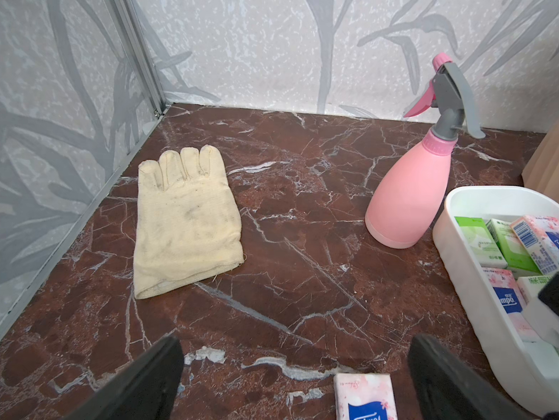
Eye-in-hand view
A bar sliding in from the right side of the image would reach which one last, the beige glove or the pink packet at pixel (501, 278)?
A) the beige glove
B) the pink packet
A) the beige glove
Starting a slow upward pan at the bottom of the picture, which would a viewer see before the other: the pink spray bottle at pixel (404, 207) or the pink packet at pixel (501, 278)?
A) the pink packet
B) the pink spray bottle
A) the pink packet
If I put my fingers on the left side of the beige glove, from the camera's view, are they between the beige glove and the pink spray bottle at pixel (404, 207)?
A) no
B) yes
A) no
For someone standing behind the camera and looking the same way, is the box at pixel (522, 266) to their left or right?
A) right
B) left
A) right
